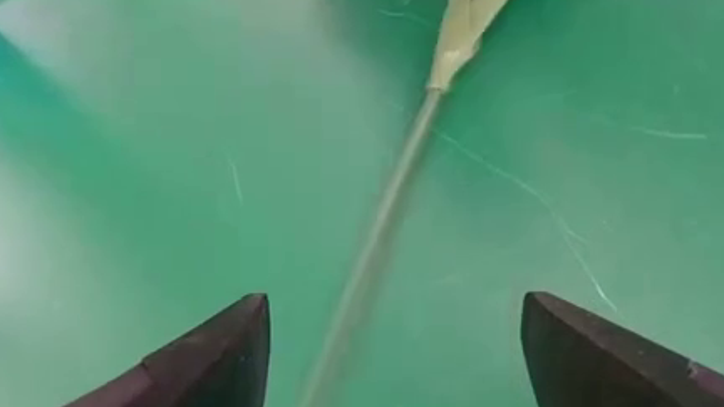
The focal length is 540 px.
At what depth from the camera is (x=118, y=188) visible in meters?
0.25

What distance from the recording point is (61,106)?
0.28 meters

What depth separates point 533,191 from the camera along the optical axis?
19.1 cm

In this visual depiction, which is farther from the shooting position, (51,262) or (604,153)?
(51,262)

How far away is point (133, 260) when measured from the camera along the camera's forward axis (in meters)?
0.23

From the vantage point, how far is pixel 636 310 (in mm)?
166

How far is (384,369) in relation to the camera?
0.590ft

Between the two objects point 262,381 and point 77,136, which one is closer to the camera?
point 262,381

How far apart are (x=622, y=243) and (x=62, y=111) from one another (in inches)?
10.59

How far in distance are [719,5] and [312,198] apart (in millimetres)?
164

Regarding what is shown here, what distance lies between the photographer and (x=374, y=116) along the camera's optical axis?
0.22 m

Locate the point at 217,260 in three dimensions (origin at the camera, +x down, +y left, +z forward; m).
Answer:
(0.023, 0.058, 0.216)

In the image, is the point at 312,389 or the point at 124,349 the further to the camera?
the point at 124,349

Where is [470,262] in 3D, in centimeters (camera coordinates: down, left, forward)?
(2.0, -3.7, 18.7)

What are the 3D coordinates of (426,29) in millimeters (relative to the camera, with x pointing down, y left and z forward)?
(-74, -27, 234)

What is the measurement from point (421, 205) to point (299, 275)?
0.05 meters

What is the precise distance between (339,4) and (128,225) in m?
0.14

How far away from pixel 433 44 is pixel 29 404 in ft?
0.73

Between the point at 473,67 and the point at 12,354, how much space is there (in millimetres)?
228

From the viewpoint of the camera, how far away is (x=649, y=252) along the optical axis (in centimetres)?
17.2

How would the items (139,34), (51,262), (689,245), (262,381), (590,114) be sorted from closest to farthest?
(262,381)
(689,245)
(590,114)
(51,262)
(139,34)

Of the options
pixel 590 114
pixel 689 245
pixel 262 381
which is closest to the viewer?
pixel 262 381

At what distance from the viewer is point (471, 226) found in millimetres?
192
